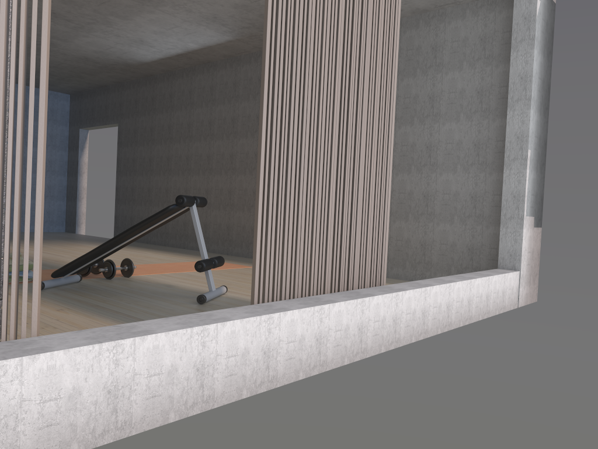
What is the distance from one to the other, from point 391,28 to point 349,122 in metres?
0.71

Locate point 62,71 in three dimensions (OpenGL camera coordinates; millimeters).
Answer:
(-3879, 2517, -8504)

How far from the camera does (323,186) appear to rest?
2627 mm

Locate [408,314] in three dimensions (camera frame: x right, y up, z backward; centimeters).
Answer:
(62, -51, -294)

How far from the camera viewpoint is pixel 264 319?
2051mm

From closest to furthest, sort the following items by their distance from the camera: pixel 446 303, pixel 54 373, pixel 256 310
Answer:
pixel 54 373, pixel 256 310, pixel 446 303

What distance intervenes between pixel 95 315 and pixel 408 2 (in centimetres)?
407

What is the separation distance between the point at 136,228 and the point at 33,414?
2.42 meters

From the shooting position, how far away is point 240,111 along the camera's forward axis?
7.12 metres

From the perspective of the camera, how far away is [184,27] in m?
6.11

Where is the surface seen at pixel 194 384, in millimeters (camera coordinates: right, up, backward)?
(-364, -559, -1807)

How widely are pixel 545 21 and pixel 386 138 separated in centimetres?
250

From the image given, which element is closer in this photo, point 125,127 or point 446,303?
point 446,303

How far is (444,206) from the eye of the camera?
16.9ft

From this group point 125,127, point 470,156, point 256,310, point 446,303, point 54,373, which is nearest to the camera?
point 54,373

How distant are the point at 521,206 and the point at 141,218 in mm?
6267

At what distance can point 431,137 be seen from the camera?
5255mm

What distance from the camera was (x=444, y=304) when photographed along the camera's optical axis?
10.8ft

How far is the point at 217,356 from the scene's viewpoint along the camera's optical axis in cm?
188

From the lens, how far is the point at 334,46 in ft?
8.62

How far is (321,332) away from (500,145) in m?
3.26

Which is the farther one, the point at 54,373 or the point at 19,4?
the point at 19,4

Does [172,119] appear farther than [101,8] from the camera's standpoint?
Yes
